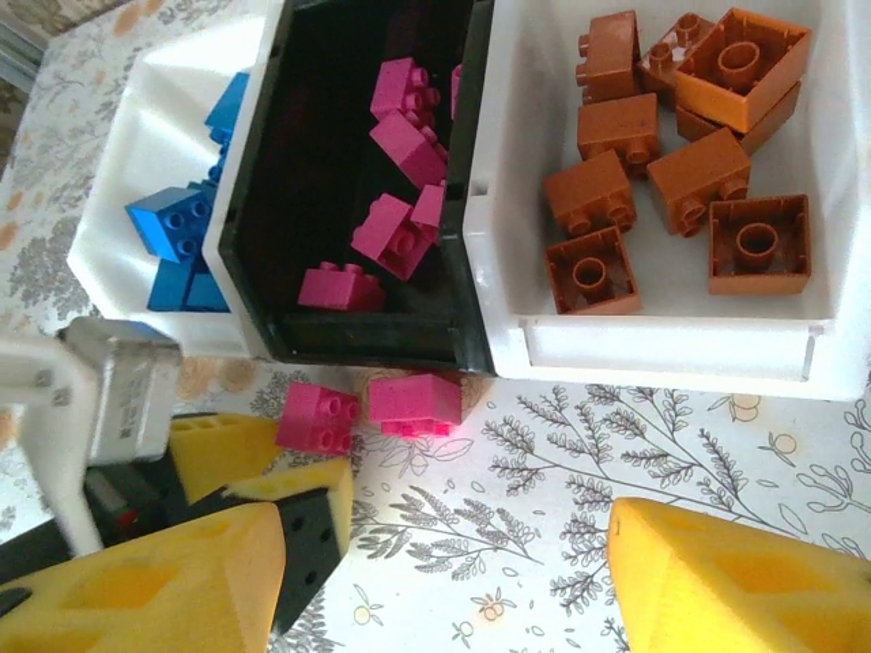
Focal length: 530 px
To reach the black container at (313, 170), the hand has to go left.
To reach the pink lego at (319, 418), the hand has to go left.
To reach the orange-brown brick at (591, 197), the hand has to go right.
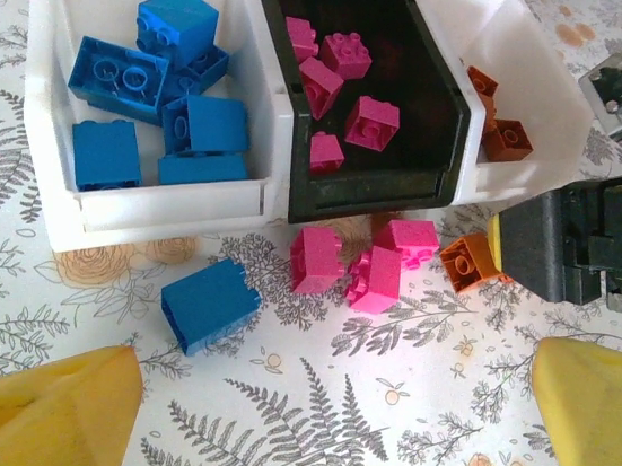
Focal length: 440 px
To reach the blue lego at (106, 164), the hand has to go left.
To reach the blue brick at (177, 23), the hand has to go left.
